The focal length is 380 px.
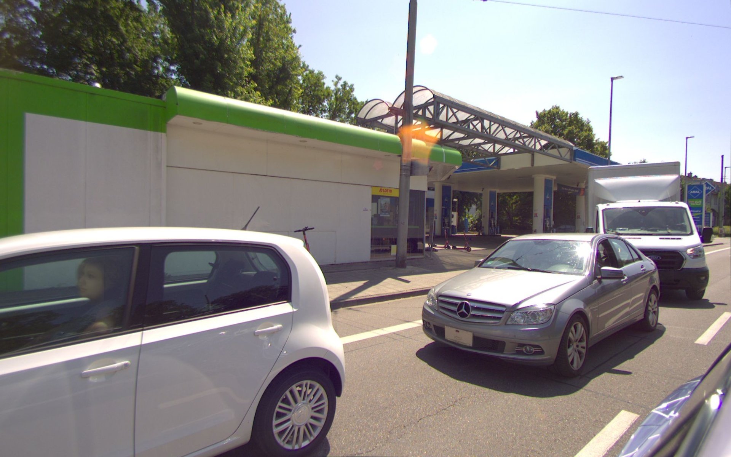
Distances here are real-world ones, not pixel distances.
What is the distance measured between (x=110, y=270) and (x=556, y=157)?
23664mm

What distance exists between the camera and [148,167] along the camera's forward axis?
8.01 meters

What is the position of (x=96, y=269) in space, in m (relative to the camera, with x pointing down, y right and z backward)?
(0.24, -1.47, -2.10)

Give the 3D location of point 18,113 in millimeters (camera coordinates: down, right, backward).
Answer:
(-1873, -6033, -6669)

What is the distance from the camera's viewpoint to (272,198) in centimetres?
1009

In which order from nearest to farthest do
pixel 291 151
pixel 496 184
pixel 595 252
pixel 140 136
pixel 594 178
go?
pixel 595 252 → pixel 140 136 → pixel 291 151 → pixel 594 178 → pixel 496 184

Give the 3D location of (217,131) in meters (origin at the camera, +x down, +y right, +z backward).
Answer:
(-2.14, -3.44, -9.09)

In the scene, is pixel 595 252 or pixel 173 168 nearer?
pixel 595 252

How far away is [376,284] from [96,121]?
668 cm

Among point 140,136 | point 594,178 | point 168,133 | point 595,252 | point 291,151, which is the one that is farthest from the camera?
point 594,178

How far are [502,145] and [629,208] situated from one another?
1501cm

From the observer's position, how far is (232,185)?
30.8ft

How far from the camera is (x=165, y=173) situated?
27.3 feet

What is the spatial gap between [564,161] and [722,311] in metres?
16.2

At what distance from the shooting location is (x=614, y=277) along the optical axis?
4.57 m

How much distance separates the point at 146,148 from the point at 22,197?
222 centimetres

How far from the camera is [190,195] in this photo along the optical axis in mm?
8775

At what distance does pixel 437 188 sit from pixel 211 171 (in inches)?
1038

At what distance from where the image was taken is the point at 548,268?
4.68 metres

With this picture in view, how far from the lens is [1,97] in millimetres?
6530

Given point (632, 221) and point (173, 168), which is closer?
point (173, 168)

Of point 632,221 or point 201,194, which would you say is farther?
point 632,221

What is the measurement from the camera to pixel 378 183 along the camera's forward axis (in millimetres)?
12420
